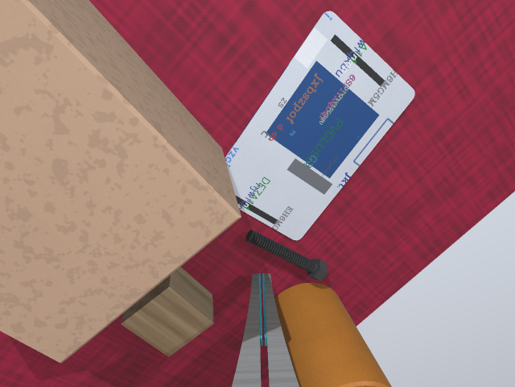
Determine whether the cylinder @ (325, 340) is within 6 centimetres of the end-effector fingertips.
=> Yes.
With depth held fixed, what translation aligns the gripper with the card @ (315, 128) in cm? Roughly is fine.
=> right 2 / up 7
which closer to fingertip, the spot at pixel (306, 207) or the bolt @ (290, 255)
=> bolt @ (290, 255)
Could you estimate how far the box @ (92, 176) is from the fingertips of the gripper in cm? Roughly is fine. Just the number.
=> 11
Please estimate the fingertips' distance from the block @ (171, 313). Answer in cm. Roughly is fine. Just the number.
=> 4
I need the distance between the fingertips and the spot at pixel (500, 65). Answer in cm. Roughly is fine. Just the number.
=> 14
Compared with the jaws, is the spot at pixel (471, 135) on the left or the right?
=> right
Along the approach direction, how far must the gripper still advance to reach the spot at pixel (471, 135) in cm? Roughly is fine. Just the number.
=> 3
